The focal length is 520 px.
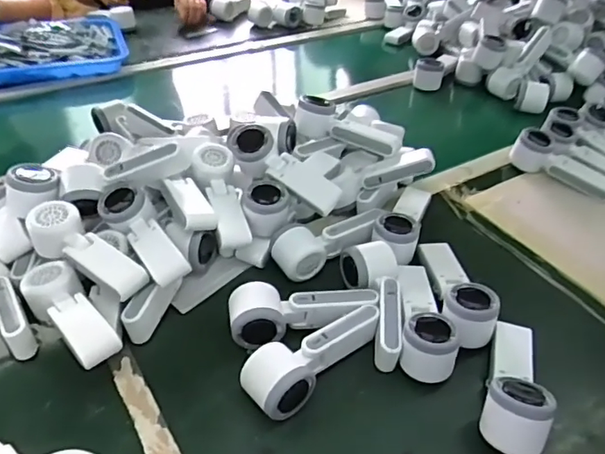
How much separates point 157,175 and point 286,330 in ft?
0.87

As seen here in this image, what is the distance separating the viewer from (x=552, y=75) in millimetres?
1059

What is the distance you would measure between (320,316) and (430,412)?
149 millimetres

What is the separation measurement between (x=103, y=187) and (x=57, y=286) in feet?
0.46

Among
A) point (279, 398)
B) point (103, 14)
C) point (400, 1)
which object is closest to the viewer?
point (279, 398)

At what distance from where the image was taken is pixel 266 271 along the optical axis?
26.45 inches

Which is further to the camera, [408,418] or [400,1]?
[400,1]

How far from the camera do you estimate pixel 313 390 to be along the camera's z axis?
52.6cm

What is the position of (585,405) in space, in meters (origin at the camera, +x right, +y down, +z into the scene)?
(0.290, 0.183, 0.538)

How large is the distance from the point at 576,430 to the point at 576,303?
179mm

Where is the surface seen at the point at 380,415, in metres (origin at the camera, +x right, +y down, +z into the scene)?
(0.078, 0.189, 0.528)

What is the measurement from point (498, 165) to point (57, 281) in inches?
27.23

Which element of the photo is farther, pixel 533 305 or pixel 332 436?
pixel 533 305

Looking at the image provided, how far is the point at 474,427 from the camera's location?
50.7 centimetres

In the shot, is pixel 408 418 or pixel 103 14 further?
pixel 103 14

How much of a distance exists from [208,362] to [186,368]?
23mm

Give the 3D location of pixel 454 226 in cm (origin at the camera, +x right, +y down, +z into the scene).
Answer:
(22.4, -0.1, 77.7)

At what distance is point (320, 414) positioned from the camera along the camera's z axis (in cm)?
51.8

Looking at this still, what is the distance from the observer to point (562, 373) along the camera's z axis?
0.64 metres

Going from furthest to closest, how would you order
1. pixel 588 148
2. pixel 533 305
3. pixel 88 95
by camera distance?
pixel 88 95 → pixel 588 148 → pixel 533 305

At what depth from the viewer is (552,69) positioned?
41.73 inches

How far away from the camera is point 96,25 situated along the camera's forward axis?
4.200 ft

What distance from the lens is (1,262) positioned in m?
0.61
